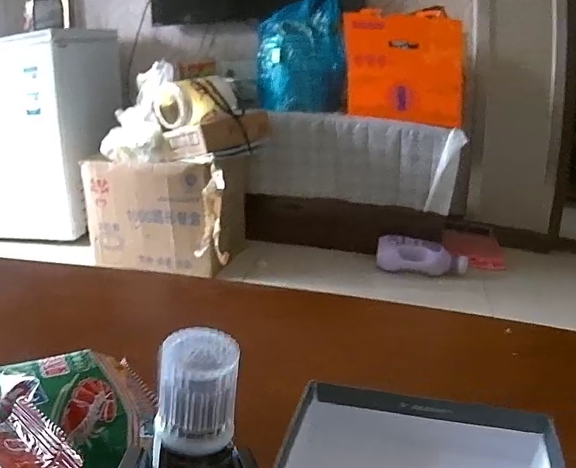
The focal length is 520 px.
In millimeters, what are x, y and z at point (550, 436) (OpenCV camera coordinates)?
(176, 120, 292)

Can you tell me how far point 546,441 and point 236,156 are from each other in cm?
154.8

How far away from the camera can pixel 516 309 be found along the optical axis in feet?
5.344

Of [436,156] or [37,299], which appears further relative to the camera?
[436,156]

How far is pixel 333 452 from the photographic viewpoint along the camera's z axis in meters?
0.327

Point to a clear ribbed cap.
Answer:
[194, 414]

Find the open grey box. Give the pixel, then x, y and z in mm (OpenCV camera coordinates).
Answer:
(426,407), at (94, 110, 327)

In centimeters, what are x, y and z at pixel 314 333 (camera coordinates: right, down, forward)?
(2.5, 9.2, 48.9)

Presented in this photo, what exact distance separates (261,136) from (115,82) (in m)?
0.891

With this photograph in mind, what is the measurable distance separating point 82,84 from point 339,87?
3.300 feet

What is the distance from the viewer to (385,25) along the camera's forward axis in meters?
1.685

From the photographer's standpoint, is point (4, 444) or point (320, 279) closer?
point (4, 444)

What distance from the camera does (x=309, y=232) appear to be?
79.32 inches

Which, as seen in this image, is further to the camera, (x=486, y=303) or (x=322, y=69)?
(x=322, y=69)

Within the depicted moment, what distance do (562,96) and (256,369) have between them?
6.875 feet

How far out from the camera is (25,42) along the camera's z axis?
1719 mm

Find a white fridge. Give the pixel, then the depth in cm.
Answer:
(11, 132), 187.5 cm

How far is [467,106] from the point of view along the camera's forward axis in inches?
82.57

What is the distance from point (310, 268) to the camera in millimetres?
1822

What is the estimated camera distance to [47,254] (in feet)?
6.241

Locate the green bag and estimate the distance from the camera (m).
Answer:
(75, 407), 0.266 m
